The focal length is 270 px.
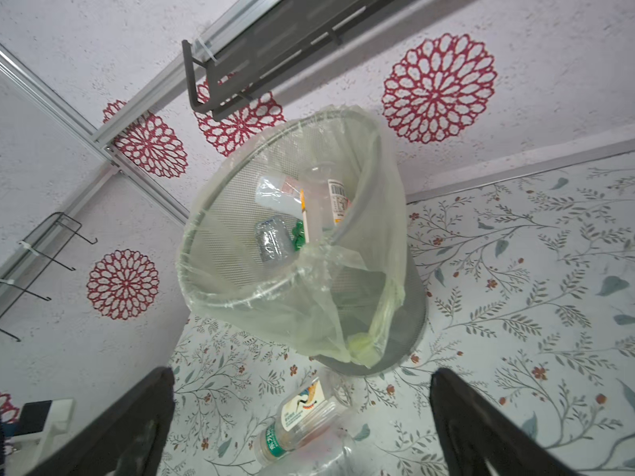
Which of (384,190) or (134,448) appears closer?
(134,448)

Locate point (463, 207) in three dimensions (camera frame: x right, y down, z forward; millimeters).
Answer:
(264, -53, 497)

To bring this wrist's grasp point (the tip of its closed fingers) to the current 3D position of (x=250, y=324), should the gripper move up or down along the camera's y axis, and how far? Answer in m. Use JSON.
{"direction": "down", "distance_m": 0.023}

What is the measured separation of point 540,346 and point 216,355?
0.572 m

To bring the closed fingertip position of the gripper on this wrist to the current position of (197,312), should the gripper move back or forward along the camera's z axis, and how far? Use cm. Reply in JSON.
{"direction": "forward", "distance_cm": 15.6}

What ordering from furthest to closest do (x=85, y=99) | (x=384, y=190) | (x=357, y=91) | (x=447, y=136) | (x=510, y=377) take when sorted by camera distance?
(x=85, y=99)
(x=447, y=136)
(x=357, y=91)
(x=510, y=377)
(x=384, y=190)

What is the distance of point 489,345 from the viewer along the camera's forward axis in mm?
361

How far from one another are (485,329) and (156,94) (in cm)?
67.0

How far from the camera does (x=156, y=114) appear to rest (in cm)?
57.3

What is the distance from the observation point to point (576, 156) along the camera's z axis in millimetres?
457

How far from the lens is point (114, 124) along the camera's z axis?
57.6 cm

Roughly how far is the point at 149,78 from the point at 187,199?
342 mm

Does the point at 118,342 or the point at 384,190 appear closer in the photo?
the point at 384,190

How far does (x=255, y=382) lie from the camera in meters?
0.503

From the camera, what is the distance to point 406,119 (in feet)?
1.614

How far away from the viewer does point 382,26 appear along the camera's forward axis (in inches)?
15.36

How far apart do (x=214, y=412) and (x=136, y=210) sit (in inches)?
21.35

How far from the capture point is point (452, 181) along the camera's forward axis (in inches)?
21.57

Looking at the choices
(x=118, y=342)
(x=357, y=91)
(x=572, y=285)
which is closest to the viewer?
(x=572, y=285)

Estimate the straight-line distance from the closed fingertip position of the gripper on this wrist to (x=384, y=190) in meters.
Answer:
0.176

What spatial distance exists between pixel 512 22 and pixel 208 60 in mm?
449

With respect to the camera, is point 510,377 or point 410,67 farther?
point 410,67

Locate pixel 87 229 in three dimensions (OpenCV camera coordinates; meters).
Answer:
(-0.558, -0.021, 0.616)

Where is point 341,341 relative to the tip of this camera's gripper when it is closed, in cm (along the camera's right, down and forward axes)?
(2.7, 3.9, 14.7)

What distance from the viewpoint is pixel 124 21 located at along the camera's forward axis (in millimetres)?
436

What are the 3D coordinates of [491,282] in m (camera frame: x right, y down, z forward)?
(0.253, 0.060, 0.402)

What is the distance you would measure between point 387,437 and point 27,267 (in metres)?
0.713
